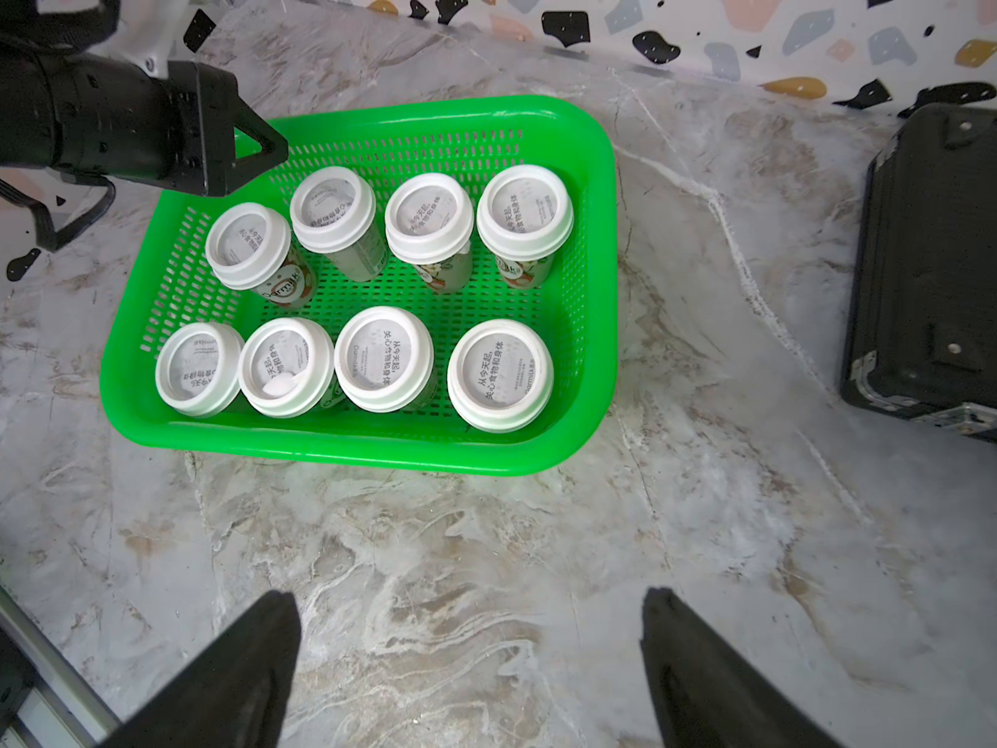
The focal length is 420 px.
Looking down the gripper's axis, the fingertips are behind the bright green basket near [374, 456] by 14 centimetres.
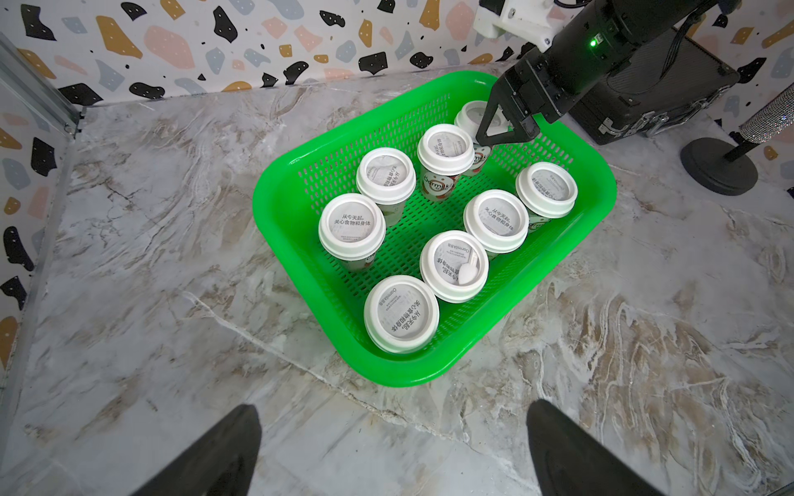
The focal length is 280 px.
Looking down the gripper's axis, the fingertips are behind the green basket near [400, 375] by 10 centimetres.
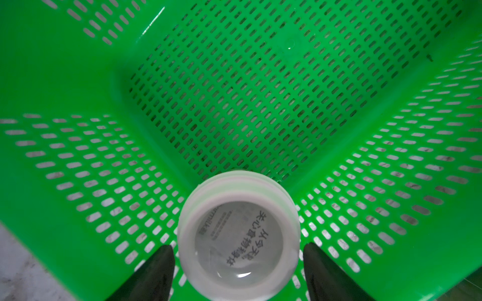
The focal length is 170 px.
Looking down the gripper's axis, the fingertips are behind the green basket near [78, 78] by 8 centimetres.
